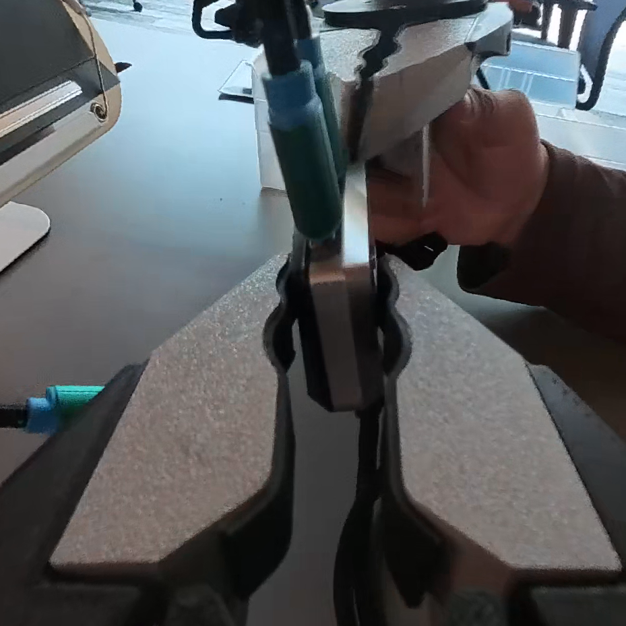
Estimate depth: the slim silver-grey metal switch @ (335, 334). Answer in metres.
0.118
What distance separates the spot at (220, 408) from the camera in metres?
0.086
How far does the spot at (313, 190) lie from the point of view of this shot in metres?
0.108
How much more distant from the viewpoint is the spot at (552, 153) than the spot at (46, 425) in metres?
0.140
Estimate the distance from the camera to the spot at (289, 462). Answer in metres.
0.080
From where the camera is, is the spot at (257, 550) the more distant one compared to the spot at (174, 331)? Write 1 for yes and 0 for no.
0
